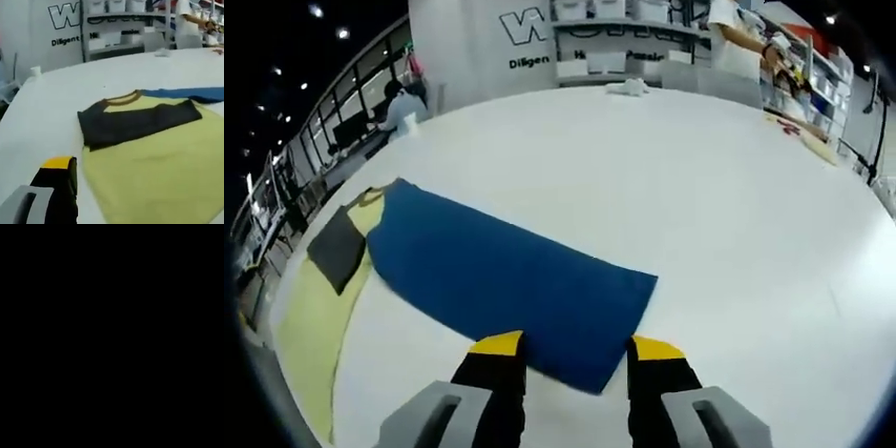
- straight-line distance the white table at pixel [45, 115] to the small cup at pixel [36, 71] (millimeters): 546
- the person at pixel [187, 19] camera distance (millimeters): 1240
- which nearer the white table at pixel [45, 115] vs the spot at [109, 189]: spot at [109, 189]
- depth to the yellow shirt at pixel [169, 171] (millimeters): 226
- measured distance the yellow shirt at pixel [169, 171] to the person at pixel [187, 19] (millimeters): 1685
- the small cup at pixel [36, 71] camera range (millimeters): 850
